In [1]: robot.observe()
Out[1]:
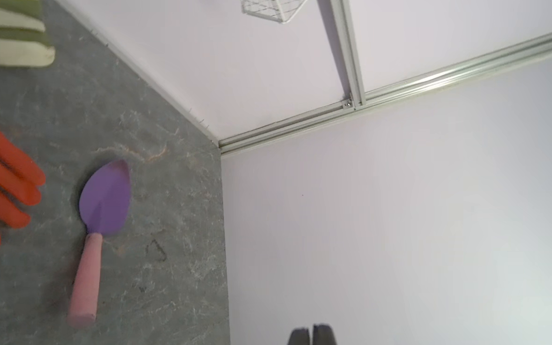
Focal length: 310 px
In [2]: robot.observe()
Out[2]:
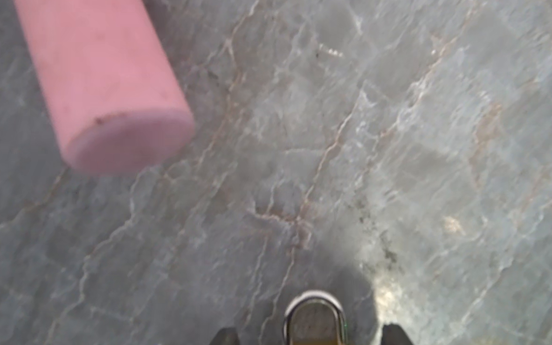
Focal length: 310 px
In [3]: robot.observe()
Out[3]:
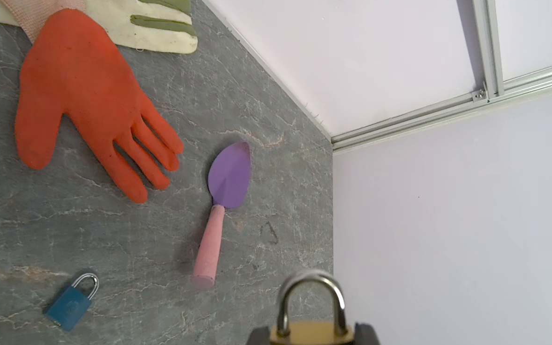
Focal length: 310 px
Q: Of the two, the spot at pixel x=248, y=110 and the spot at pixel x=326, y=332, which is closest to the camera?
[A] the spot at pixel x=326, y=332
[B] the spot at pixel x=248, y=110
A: A
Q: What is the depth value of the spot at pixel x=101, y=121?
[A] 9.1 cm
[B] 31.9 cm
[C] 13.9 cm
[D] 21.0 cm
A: B
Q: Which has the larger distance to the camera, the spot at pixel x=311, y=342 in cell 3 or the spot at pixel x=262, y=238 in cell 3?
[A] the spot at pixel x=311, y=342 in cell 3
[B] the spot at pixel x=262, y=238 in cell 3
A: B
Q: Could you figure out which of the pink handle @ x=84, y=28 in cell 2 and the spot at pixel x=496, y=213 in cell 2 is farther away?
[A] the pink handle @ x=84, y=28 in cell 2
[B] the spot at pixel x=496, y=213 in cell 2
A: B
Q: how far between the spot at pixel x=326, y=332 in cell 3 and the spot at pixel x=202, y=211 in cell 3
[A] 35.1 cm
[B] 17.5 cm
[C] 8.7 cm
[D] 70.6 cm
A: A
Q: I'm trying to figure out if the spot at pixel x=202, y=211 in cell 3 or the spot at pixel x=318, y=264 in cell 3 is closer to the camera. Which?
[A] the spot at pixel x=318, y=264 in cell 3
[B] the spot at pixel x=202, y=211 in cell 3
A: B
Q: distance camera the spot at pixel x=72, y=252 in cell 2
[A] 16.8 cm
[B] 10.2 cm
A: B
